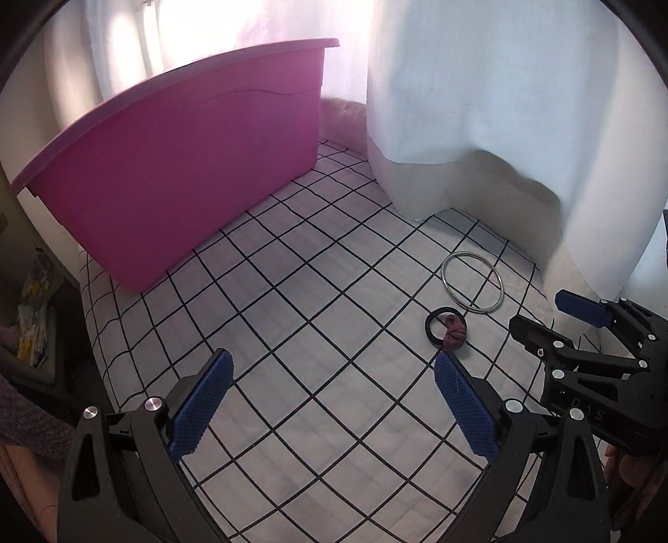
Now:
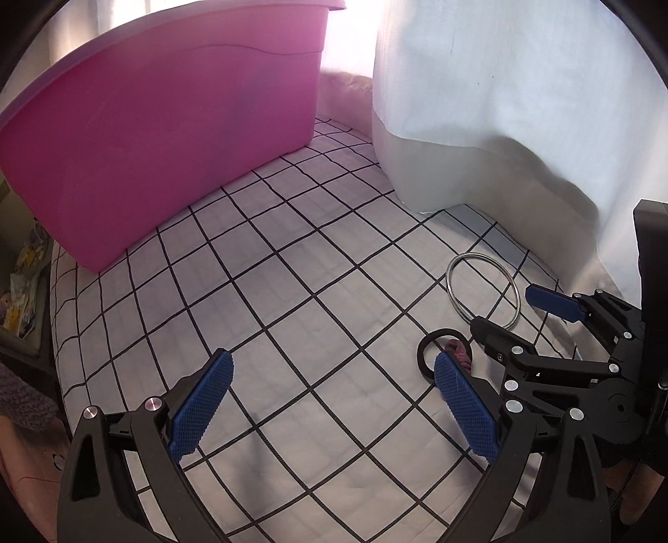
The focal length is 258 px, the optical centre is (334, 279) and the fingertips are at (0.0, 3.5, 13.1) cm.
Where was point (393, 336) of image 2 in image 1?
[406, 316]
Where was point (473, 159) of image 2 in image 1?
[454, 172]
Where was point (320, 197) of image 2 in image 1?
[333, 214]
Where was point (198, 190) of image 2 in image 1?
[227, 215]
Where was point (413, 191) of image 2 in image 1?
[408, 203]
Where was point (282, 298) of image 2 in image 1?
[318, 297]
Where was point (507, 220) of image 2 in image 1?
[486, 218]
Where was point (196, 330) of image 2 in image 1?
[250, 329]
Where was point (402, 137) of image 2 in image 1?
[397, 162]
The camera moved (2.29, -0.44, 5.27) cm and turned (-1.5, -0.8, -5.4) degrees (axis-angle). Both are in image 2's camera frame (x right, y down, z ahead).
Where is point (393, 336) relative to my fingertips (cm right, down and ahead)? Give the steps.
Match in image 1: (406, 316)
Lens distortion: small
Without the rotation = (406, 316) rotated by (1.5, 0.8, 5.4) degrees = (406, 316)
Disparity in y = 316 − 336 = -20 px
Pixels from centre = 316 − 279 = 37 px
Depth = (focal length × move down − pixels from centre × move ahead) ÷ disparity = (258 × (-0.44) − 37 × 5.27) ÷ (-20) = (-113.52 − 194.99) ÷ (-20) = -308.51 ÷ (-20) = 15.4 cm
Right of the camera ≈ 3.7 cm
Down from the camera ≈ 3.5 cm
Offset = (right, down, depth) − fingertips = (3.7, 3.5, 15.4) − (0.0, 3.5, 13.1) = (3.7, 0.0, 2.3) cm
Between the fingers? no
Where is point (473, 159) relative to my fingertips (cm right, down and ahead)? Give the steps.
Match in image 1: (454, 172)
Lens distortion: too large to triangulate
Depth ≈ 19.9 cm
Right of the camera ≈ 13.1 cm
Down from the camera ≈ -11.4 cm
Offset = (right, down, depth) − fingertips = (13.1, -11.4, 19.9) − (0.0, 3.5, 13.1) = (13.1, -14.9, 6.8) cm
Between the fingers? no
